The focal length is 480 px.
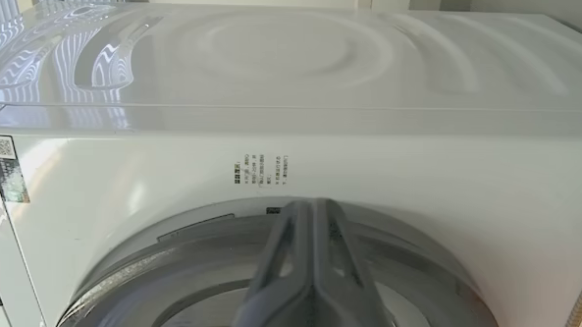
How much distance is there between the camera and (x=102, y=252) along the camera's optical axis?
426 mm

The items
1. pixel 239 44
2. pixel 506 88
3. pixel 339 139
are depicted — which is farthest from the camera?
pixel 239 44

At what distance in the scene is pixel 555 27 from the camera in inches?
23.86

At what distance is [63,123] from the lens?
37.9 centimetres

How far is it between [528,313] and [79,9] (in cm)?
65.0

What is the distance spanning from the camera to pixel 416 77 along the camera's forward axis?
1.510ft

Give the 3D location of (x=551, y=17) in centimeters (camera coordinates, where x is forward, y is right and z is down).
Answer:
(69.1, 39.2, -21.8)

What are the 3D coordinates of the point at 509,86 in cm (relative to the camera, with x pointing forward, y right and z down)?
(44.4, 20.9, -7.2)

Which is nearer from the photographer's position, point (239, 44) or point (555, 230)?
point (555, 230)

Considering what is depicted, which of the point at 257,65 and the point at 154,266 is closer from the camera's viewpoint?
the point at 154,266

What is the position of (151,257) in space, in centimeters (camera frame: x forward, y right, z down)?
(38.7, -11.0, 7.6)

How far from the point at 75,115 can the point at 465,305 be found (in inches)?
14.31

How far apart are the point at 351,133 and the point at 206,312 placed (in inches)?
9.10

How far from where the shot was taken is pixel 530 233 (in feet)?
1.38

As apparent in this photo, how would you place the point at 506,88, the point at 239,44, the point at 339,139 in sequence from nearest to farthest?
1. the point at 339,139
2. the point at 506,88
3. the point at 239,44

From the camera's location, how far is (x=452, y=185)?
39.2 centimetres

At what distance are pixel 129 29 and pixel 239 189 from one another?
0.29 metres

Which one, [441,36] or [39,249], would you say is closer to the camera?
[39,249]

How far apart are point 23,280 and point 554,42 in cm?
62.6

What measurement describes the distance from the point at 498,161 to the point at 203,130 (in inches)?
9.28

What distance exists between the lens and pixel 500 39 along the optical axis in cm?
55.4

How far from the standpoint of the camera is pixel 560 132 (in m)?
0.38

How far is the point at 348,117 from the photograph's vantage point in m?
0.39
